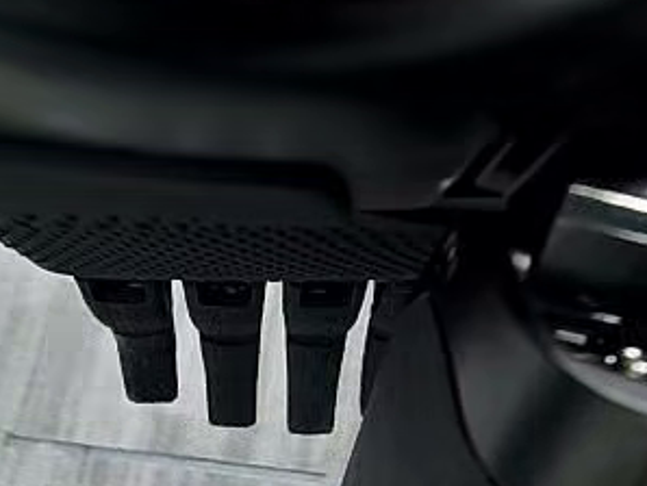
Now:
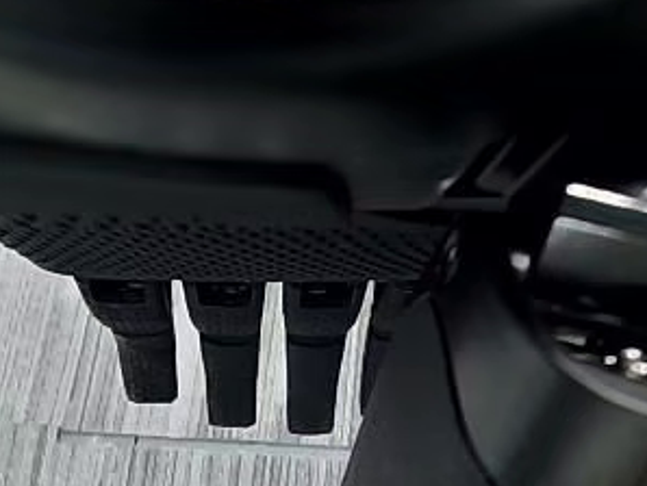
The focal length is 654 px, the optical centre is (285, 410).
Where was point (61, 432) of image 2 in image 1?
[10, 437]
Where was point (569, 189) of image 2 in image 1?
on the gripper
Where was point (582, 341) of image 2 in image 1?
on the gripper
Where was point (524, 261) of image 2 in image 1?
on the gripper
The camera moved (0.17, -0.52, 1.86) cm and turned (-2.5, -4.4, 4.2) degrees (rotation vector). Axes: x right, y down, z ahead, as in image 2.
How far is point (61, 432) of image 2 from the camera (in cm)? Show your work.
Same point in image 1: (10, 437)
Lens distortion: small
Corrected for the turn = (10, 437) rotated by (2.5, 4.4, -4.2) degrees = (69, 426)
Disparity in x = 69 − 61 = 8 px, too small to triangulate
Depth ≈ 59.2 cm
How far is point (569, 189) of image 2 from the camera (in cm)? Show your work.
Same point in image 1: it moves with the camera, so can't triangulate
Depth ≈ 5.4 cm
